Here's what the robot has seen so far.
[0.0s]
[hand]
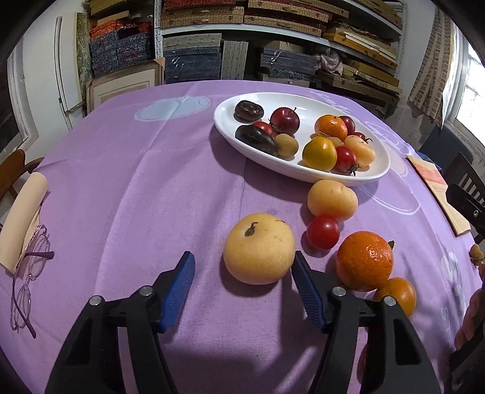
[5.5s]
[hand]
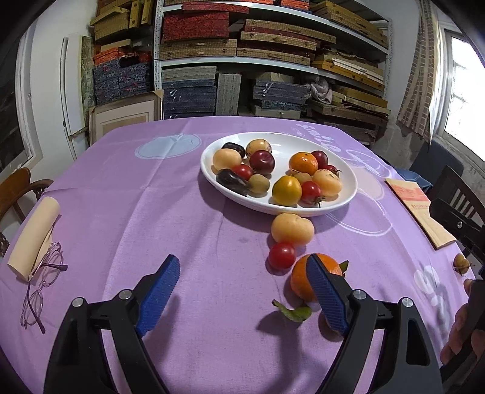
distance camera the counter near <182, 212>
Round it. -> 23 centimeters
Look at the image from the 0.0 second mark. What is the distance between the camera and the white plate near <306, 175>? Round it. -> 15 centimeters
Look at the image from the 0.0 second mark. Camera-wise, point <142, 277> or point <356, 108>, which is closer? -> point <142, 277>
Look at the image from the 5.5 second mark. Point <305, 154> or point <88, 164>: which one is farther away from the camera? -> point <88, 164>
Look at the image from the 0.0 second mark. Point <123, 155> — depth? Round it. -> 21 centimeters
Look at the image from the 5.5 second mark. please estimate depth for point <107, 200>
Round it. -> 24 centimeters
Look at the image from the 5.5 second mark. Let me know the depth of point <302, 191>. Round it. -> 23 centimeters
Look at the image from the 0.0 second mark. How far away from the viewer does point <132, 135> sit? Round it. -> 25 centimeters
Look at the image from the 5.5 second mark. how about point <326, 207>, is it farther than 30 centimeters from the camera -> no
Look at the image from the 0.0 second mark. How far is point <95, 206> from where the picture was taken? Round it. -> 15 centimeters
